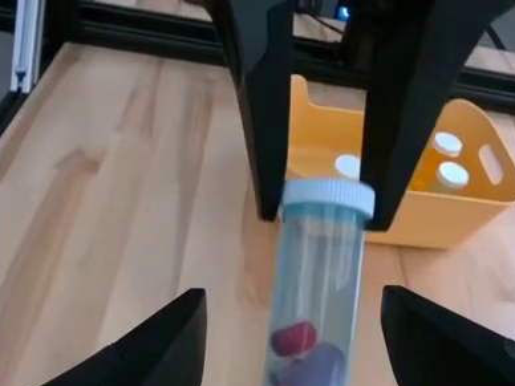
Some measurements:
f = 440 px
**Which direction, right or left, would a camera pan that heads away from the yellow bin at (438, 218)?
1. right 2. left**
2. left

**Could the gripper sweep through the whole left half of the photo and hit the white cap at (335, 191)?
1. yes 2. no**
2. no

**To centre the white cap at (335, 191) in the frame, would a left or right pan of the camera help?
1. right 2. left**
1. right

